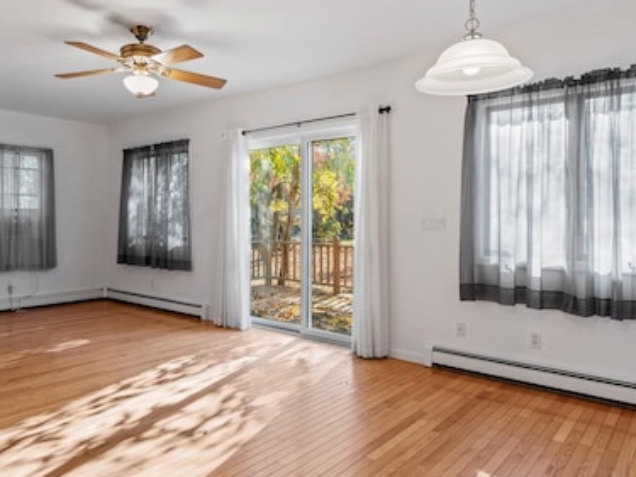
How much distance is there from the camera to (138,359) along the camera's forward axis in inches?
167

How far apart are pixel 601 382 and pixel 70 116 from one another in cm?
648

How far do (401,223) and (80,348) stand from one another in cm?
321

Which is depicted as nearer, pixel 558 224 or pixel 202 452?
pixel 202 452

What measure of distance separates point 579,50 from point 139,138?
516cm

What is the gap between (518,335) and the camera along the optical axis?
4.09 m

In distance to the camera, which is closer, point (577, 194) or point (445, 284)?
point (577, 194)

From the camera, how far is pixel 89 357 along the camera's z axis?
4.21m

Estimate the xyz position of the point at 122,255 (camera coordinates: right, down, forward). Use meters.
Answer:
(-2.77, 0.24, 6.69)

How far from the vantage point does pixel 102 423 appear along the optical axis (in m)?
2.90

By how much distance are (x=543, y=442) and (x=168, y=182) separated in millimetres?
4858

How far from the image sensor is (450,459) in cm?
277

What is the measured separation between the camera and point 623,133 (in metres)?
3.60

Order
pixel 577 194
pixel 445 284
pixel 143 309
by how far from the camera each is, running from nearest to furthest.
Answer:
1. pixel 577 194
2. pixel 445 284
3. pixel 143 309

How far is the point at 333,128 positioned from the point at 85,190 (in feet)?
13.3

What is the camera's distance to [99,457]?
2.49 metres

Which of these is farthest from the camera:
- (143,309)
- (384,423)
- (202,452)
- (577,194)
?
(143,309)

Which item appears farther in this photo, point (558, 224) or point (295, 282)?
point (295, 282)

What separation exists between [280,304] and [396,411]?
2522mm

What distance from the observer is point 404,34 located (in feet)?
13.1

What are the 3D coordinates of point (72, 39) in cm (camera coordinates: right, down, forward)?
(-193, -156, 364)

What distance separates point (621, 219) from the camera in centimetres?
361

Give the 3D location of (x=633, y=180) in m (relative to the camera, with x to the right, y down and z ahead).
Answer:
(1.98, -0.37, 3.57)
